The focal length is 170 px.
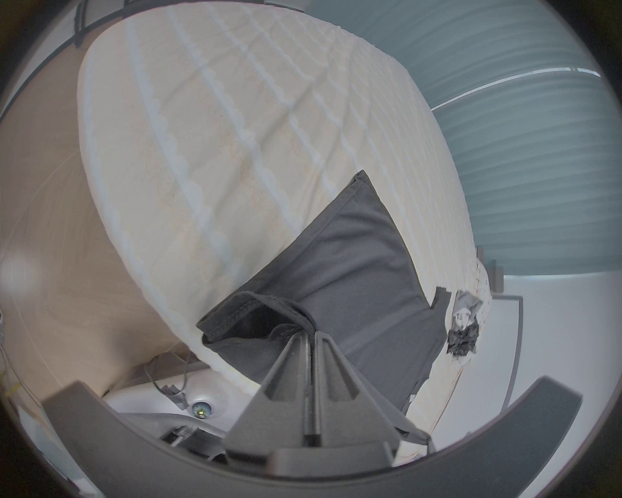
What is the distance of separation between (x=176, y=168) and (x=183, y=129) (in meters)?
0.043

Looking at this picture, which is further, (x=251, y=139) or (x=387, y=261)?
(x=387, y=261)

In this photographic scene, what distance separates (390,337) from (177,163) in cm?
37.2

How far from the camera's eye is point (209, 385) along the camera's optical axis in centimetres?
25.2

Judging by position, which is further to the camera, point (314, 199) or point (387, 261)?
point (387, 261)

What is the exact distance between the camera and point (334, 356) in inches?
2.59

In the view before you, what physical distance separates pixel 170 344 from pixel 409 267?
0.679 m

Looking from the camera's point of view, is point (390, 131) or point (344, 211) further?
point (390, 131)

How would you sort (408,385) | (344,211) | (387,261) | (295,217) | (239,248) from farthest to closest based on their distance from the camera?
(408,385)
(387,261)
(344,211)
(295,217)
(239,248)

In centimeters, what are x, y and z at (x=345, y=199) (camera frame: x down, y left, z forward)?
(-6.6, -4.8, 21.6)

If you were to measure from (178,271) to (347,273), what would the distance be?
0.178 meters

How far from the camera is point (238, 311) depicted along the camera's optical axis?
0.426ft

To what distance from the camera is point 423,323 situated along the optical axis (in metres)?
0.328

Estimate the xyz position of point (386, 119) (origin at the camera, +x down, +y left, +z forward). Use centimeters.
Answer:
(-31.1, -18.5, 31.9)

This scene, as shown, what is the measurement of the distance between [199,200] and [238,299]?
0.092m

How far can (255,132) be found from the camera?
0.156 metres

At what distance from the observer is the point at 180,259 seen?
0.391ft

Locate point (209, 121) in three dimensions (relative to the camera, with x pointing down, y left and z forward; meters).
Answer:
(-0.130, 0.102, 0.128)

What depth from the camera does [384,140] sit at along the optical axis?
0.971 ft

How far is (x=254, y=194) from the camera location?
156 millimetres

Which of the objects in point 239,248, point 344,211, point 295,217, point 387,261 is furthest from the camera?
point 387,261

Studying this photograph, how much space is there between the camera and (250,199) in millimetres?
154

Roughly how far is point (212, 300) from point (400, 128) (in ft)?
1.761
